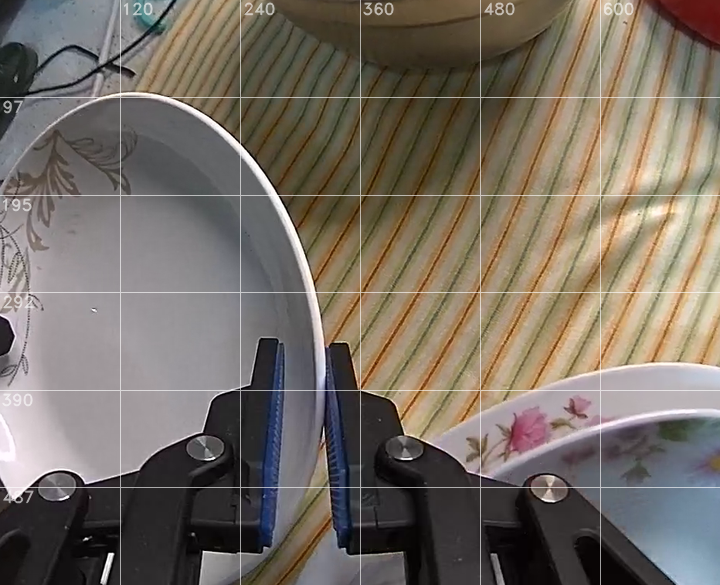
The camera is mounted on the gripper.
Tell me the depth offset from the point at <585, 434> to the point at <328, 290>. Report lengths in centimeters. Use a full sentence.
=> Compared with the point at <585, 434>, the point at <328, 290> is farther from the lens by 6.7 cm.
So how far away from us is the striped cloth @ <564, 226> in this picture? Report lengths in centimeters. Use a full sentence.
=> Seen from the camera, the striped cloth @ <564, 226> lies at a depth of 14.8 cm.
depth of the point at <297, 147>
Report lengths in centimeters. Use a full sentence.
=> Looking through the camera, the point at <297, 147> is about 18.4 cm away.
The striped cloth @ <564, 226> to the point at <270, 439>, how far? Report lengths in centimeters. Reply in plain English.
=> Straight-line distance, the striped cloth @ <564, 226> to the point at <270, 439>: 11.7 cm.
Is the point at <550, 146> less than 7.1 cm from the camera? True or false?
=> false
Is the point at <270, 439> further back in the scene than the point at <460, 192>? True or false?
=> false
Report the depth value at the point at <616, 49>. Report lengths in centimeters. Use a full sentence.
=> From the viewpoint of this photo, the point at <616, 49> is 15.0 cm away.
